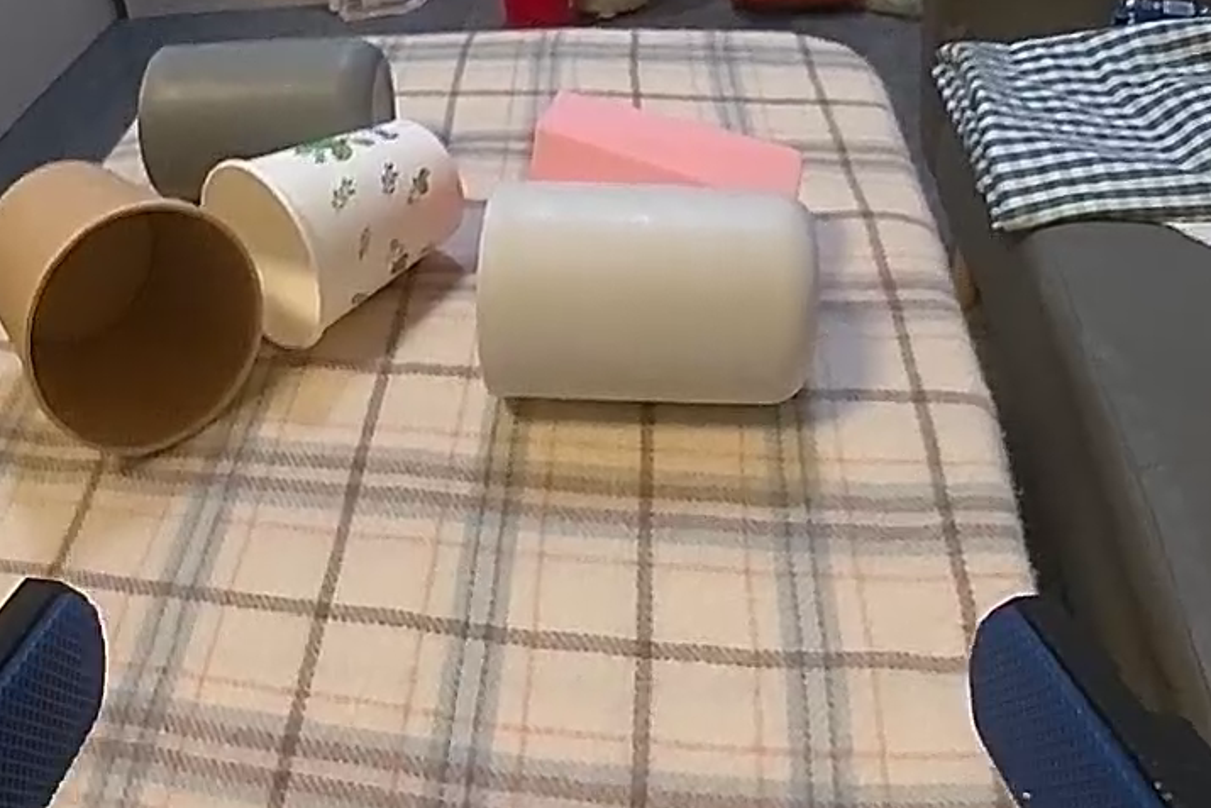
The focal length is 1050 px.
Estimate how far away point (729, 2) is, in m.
1.87
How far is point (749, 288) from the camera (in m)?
0.31
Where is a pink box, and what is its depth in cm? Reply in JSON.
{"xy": [593, 138], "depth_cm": 37.2}
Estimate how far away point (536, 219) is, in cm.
31.8
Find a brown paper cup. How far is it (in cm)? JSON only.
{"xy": [122, 297], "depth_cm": 38.6}
